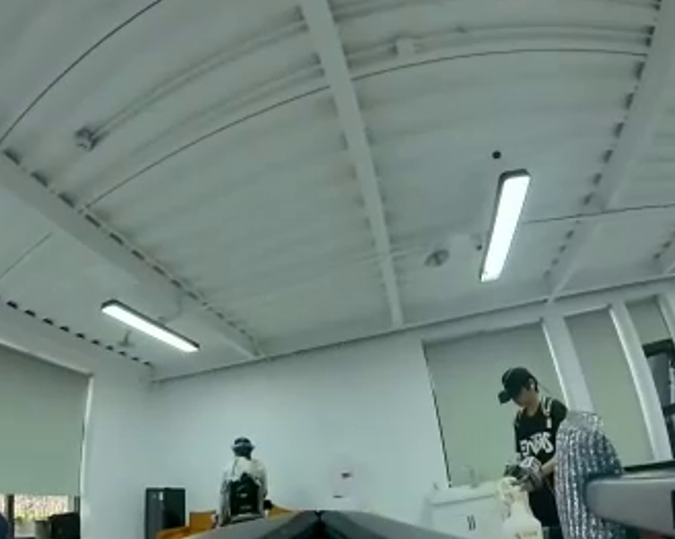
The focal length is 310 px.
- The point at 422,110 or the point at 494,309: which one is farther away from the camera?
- Checking the point at 422,110 against the point at 494,309, the farther from the camera turns out to be the point at 494,309.
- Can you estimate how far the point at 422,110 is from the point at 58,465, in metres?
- The actual distance between the point at 58,465 and the point at 422,110 is close to 4.85 metres.
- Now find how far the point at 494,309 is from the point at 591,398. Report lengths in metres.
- The direct distance between the point at 591,398 and the point at 494,309 works out to 1.55 metres.
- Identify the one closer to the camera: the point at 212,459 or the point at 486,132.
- Weighing the point at 212,459 against the point at 486,132 for camera distance, the nearer is the point at 486,132.
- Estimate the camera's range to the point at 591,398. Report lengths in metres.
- The picture puts the point at 591,398 at a depth of 2.78 metres.
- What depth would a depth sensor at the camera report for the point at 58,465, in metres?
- The distance between the camera and the point at 58,465 comes out to 2.32 metres.
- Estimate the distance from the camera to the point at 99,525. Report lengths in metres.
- Seen from the camera, the point at 99,525 lies at a depth of 2.29 metres.
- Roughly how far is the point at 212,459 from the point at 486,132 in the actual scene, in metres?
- A straight line from the point at 212,459 to the point at 486,132 would be 4.36 metres long.
